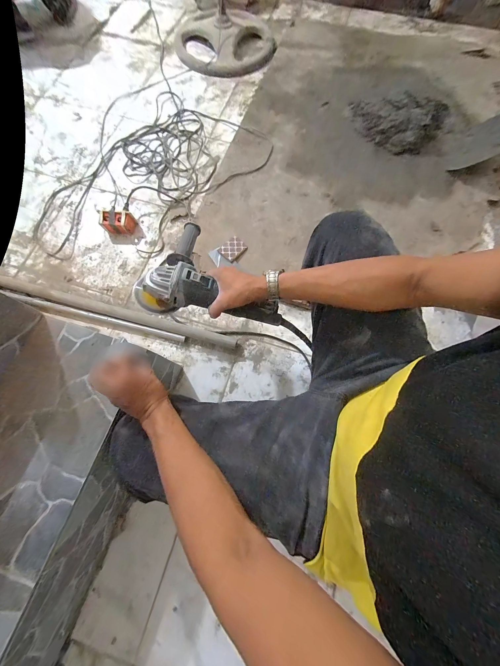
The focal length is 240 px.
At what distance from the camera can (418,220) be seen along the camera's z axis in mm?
898

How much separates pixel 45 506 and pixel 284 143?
1263 millimetres

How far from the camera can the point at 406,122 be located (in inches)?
36.69

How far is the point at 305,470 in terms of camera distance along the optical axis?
0.383 meters

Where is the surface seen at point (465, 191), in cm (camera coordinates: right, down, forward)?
(82.4, -54.1, 91.7)

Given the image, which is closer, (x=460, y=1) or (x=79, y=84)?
(x=79, y=84)

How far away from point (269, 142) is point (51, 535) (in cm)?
129.3

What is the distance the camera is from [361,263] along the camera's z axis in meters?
0.389

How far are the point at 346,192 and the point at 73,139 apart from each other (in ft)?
3.707

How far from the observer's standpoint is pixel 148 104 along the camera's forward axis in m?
1.021

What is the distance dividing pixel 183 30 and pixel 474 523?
6.204ft

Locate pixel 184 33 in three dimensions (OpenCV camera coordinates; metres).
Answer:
(-0.308, -1.401, 1.119)

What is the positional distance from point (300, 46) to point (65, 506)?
1917 millimetres

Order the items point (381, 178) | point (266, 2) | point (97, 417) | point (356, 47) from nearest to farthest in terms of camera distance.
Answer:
point (97, 417)
point (381, 178)
point (356, 47)
point (266, 2)

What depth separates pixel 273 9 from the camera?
1.265 metres

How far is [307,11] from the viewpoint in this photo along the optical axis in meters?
1.225

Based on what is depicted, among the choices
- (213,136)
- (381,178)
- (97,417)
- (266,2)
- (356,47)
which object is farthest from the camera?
(266,2)

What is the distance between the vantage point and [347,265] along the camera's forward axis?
0.399 meters

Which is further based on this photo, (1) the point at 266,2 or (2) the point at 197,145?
(1) the point at 266,2

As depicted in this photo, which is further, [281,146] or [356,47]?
[356,47]

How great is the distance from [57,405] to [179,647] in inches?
26.05

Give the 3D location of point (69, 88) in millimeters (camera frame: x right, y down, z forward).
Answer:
(-800, -1084, 1063)

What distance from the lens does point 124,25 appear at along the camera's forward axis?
47.11 inches
